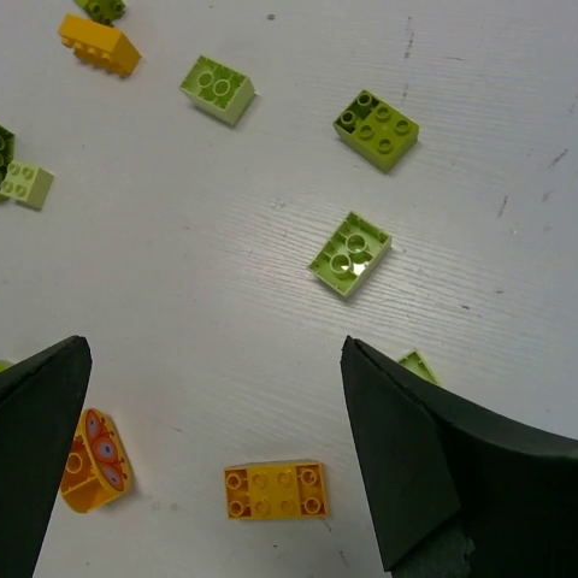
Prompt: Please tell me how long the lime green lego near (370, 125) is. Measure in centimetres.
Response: 5 cm.

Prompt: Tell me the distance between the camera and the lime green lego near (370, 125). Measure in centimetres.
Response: 31 cm.

